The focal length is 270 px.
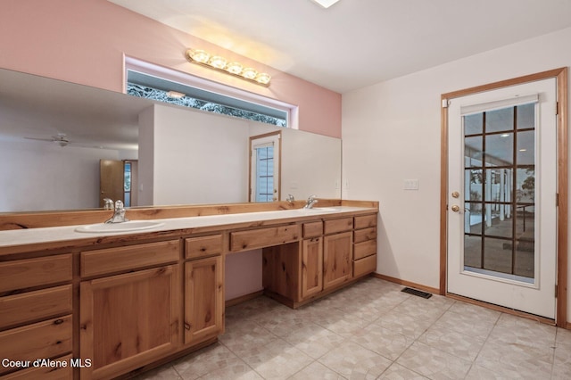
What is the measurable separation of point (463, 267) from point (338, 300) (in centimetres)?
123

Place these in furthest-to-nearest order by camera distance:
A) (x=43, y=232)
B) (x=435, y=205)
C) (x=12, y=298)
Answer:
(x=435, y=205), (x=43, y=232), (x=12, y=298)

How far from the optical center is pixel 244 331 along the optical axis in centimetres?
199

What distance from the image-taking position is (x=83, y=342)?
4.16 ft

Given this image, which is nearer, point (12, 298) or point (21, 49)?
point (12, 298)

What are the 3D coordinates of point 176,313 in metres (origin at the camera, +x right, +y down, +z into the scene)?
(-0.63, 0.71, 1.57)

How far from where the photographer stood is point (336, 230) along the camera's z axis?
8.62 feet

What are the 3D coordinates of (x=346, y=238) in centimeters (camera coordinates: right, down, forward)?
(62, 49, 275)

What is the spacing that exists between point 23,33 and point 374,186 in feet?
10.3

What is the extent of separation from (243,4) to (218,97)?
807 millimetres

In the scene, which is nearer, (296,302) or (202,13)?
(202,13)

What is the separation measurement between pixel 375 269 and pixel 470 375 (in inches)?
65.2

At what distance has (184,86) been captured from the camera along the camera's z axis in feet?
7.31

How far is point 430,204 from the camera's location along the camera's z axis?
2768 millimetres

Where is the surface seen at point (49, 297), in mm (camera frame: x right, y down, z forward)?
(-1016, 463, 1174)

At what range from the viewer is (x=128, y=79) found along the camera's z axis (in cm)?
196

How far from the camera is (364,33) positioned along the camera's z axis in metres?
2.16

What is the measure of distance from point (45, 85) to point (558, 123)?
11.7ft

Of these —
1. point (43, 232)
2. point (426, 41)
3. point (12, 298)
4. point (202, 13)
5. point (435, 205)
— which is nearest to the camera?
point (12, 298)

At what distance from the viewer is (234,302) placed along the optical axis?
245 cm

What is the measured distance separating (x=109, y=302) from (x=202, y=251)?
0.51m

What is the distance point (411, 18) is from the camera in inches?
77.5

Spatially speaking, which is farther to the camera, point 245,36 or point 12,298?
point 245,36
